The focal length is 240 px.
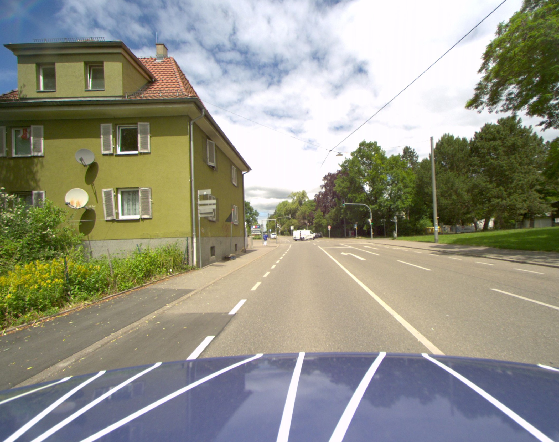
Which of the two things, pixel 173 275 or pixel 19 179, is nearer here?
pixel 173 275

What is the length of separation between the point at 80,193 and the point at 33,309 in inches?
281

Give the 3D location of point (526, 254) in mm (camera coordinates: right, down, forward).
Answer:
(13102, 1753, 11302)

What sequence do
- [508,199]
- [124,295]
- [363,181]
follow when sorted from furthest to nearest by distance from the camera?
[363,181] > [508,199] > [124,295]

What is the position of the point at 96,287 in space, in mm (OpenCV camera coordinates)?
(-4390, 1638, 6236)

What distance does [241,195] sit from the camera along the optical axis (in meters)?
18.8

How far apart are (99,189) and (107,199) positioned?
1.82 feet

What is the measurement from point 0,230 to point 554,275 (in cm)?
1648

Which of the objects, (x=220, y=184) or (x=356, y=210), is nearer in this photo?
(x=220, y=184)

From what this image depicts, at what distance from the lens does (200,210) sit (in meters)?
10.7

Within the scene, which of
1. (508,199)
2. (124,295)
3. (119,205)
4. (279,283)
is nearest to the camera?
(124,295)

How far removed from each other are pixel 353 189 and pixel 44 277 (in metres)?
44.9

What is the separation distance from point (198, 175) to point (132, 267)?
17.0 feet

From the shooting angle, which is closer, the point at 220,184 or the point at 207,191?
the point at 207,191

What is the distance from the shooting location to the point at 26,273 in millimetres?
6473

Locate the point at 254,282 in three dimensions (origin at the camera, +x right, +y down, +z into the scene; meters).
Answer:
(-0.80, 2.13, 8.30)

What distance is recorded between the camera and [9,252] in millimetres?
6467

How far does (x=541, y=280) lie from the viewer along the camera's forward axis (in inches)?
254

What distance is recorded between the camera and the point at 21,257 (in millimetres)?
6740

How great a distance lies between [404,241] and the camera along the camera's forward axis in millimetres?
26516

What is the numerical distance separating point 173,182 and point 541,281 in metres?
13.3

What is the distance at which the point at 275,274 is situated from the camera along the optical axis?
380 inches

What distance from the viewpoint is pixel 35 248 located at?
24.6ft
